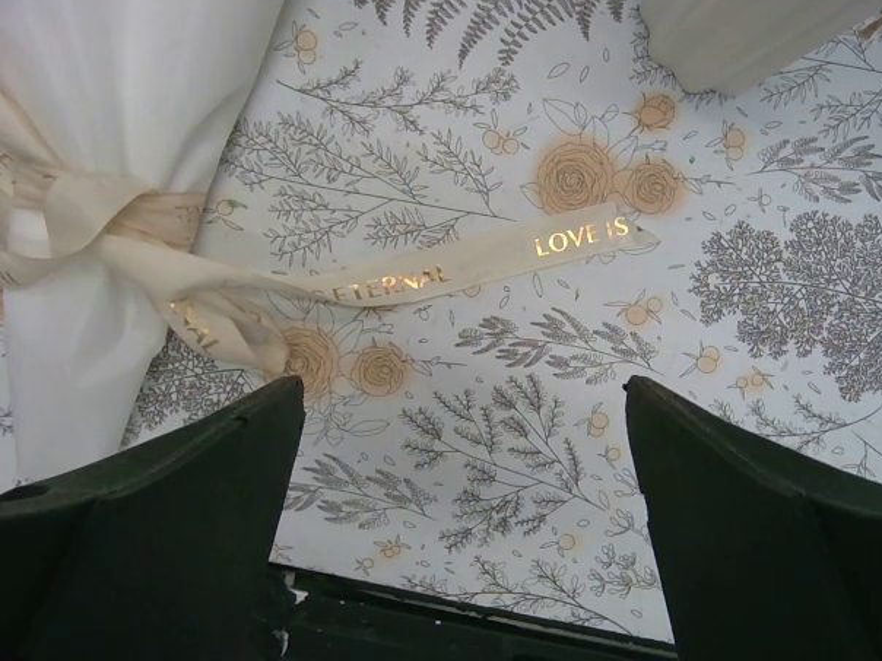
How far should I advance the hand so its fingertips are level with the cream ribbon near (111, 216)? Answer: Close to 9.4 cm.
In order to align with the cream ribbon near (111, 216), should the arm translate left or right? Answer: Left, no doubt.
